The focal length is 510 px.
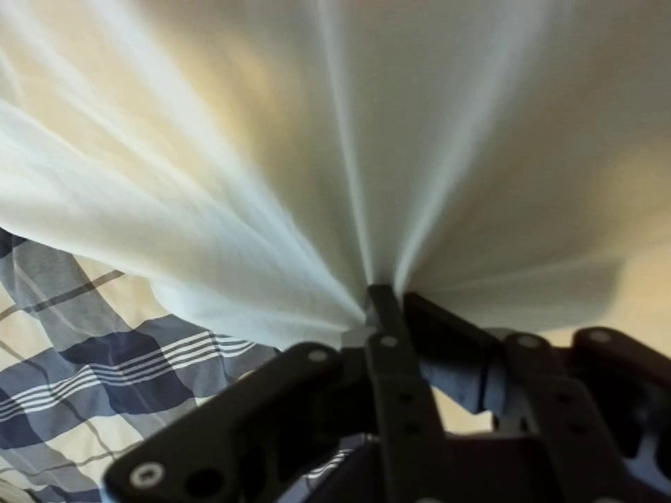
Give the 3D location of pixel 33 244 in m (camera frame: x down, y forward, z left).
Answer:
(-0.007, 0.540, 0.327)

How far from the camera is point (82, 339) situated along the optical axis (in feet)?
2.042

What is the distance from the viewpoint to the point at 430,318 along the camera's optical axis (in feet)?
0.489

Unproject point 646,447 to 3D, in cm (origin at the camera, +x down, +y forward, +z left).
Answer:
(4.0, 10.6, -6.2)

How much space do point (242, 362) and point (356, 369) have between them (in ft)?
1.757

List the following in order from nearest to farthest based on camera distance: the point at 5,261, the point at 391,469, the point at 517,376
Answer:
1. the point at 391,469
2. the point at 517,376
3. the point at 5,261

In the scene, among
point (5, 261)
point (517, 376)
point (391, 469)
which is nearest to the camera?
point (391, 469)

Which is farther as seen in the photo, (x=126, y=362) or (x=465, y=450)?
(x=126, y=362)

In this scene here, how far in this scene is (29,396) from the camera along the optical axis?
0.714m

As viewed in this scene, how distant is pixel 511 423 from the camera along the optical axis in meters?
0.094

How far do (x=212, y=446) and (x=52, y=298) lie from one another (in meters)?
0.579

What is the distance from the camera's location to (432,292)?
6.37 inches

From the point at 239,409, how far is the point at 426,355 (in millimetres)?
69

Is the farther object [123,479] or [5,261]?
[5,261]

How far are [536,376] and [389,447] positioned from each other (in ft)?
0.131

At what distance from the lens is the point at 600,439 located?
0.285 feet

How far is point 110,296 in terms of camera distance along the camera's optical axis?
57.2 cm

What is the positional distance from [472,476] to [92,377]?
0.693 metres

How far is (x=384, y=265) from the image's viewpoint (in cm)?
15.2

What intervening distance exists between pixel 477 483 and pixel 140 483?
5.5cm

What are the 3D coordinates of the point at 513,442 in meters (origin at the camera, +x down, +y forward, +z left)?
(0.034, 0.094, -0.032)

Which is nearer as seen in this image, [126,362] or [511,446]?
[511,446]

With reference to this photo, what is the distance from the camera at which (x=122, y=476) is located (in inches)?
3.28
